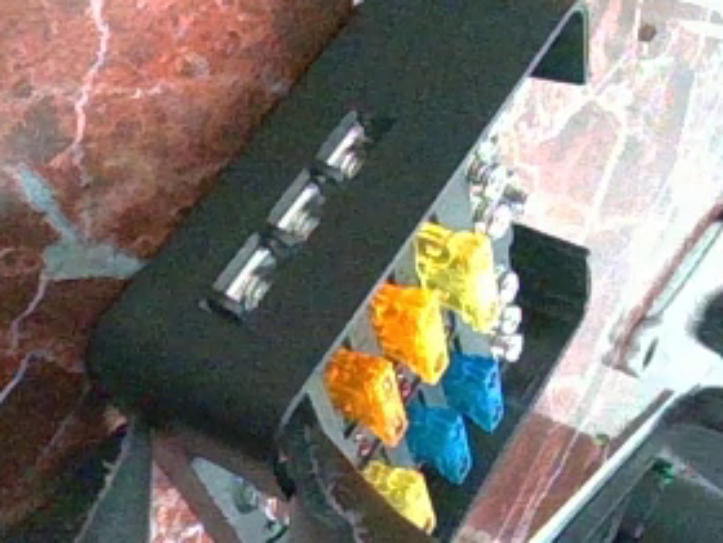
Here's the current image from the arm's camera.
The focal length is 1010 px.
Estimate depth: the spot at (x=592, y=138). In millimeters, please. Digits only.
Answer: 292
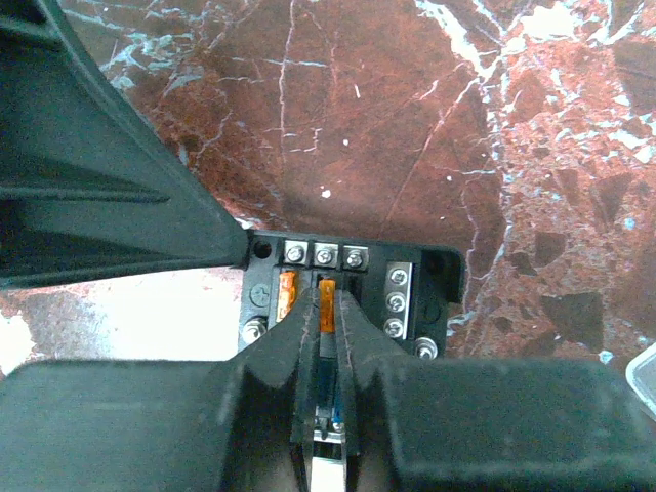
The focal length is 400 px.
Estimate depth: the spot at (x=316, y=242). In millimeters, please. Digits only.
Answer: 160
